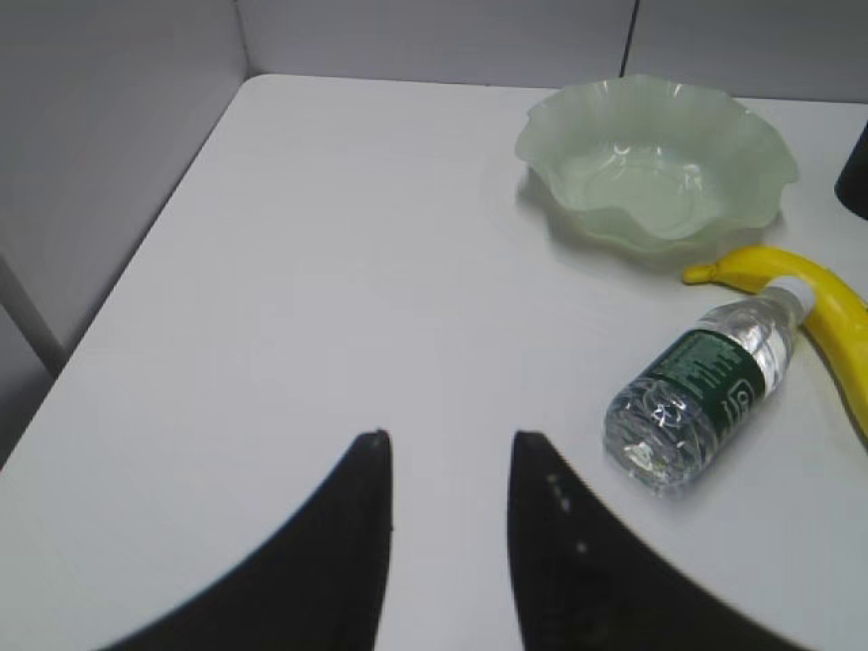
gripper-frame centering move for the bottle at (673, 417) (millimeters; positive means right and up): 125, -115
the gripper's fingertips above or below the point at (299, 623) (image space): above
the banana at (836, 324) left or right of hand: right
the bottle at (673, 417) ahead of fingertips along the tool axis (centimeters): 21
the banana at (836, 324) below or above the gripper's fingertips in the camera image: above
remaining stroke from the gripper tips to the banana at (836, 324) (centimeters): 30
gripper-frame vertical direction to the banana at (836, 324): down
